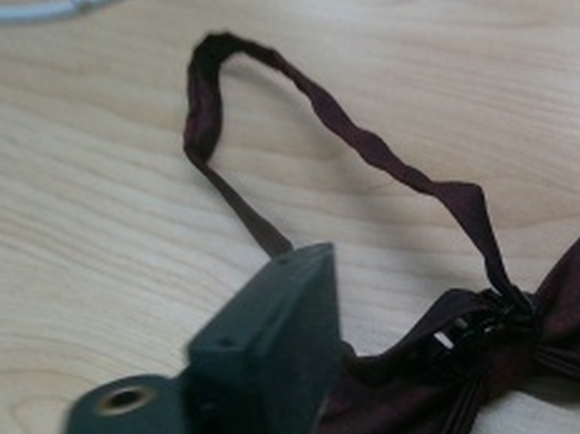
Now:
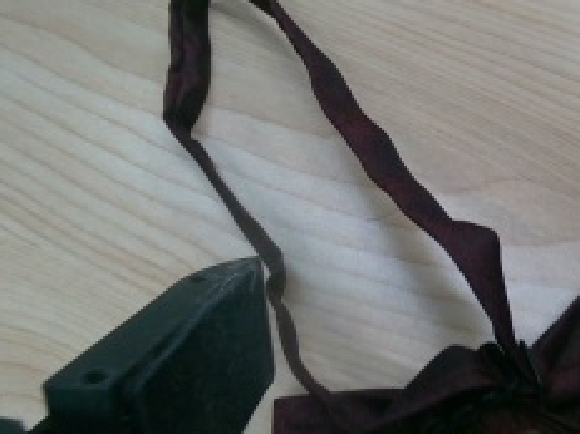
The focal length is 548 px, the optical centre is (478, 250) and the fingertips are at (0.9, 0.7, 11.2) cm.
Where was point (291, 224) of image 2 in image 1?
[297, 229]
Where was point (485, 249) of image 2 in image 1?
[471, 197]
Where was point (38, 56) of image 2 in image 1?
[72, 121]
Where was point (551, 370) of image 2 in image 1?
[545, 314]
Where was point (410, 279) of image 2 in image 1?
[408, 264]
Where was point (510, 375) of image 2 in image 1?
[507, 303]
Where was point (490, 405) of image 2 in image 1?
[491, 333]
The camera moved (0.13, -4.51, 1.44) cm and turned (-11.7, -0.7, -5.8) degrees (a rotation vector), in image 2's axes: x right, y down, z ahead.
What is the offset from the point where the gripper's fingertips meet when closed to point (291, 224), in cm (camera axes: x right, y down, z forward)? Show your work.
Same point in image 1: (297, 229)
Lens distortion: small
Without the rotation = (297, 229) rotated by (11.7, 0.7, 5.8) degrees = (308, 96)
Parallax in y = 96 − 224 = -128 px
Pixels from centre = 96 − 250 = -154 px
Depth = (focal length × move down − pixels from centre × move ahead) / parallax = (548 × (-4.51) − (-154) × 1.44) / (-128) = (-2471.48 − (-221.76)) / (-128) = -2249.72 / (-128) = 17.6 cm
Right of the camera = (x − centre x) × depth / focal length = (291 − 478) × 17.6 / 548 = -6.0 cm
Down from the camera = (y − centre y) × depth / focal length = (224 − 250) × 17.6 / 548 = -0.8 cm
Offset = (right, down, depth) − fingertips = (-6.0, -0.8, 17.6) − (0.9, 0.7, 11.2) = (-6.9, -1.5, 6.4) cm
Between the fingers? no
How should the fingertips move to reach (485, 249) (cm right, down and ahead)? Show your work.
Same point in image 1: (471, 197)
Lens distortion: small
Without the rotation = (471, 197) rotated by (11.7, 0.7, 5.8) degrees = (489, 80)
Parallax in y = 80 − 249 = -169 px
Pixels from centre = 80 − 250 = -170 px
Depth = (focal length × move down − pixels from centre × move ahead) / parallax = (548 × (-4.51) − (-170) × 1.44) / (-169) = (-2471.48 − (-244.8)) / (-169) = -2226.68 / (-169) = 13.2 cm
Right of the camera = (x − centre x) × depth / focal length = (485 − 478) × 13.2 / 548 = 0.2 cm
Down from the camera = (y − centre y) × depth / focal length = (249 − 250) × 13.2 / 548 = 0.0 cm
Offset = (right, down, depth) − fingertips = (0.2, 0.0, 13.2) − (0.9, 0.7, 11.2) = (-0.7, -0.7, 2.0) cm
Between the fingers? no
